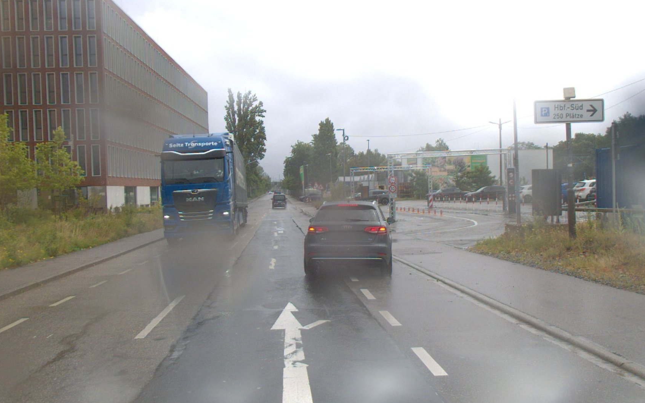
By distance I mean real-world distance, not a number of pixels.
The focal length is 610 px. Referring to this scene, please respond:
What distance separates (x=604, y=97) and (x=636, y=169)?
2912 millimetres

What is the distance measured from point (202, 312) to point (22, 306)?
143 inches

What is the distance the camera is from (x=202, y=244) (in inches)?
855

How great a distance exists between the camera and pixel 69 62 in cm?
6012

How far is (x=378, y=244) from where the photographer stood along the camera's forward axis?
1130cm

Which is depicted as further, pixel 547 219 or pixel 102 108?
pixel 102 108

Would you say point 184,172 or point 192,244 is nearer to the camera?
point 192,244

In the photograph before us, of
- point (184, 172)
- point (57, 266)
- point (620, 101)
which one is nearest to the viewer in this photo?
point (620, 101)

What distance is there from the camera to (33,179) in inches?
1528

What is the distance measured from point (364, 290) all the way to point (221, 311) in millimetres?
2520

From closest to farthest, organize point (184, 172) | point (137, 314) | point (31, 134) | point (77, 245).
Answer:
1. point (137, 314)
2. point (77, 245)
3. point (184, 172)
4. point (31, 134)

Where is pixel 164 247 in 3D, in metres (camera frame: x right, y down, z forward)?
(-5.60, 1.55, 21.76)

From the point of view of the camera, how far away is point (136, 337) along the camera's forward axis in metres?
6.89

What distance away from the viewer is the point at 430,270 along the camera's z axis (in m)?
12.4

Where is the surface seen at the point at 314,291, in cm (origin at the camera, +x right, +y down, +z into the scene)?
(-15, 158, 1132)

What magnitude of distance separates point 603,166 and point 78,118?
54107mm

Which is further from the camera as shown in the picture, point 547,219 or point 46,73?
point 46,73

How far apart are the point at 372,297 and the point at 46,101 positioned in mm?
58855

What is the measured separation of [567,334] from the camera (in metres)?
6.50

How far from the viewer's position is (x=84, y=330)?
24.8ft

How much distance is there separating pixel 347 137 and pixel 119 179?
29295 millimetres

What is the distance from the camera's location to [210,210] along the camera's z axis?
2227cm

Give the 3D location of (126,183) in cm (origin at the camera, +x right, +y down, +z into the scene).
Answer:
(-2135, -192, 6711)
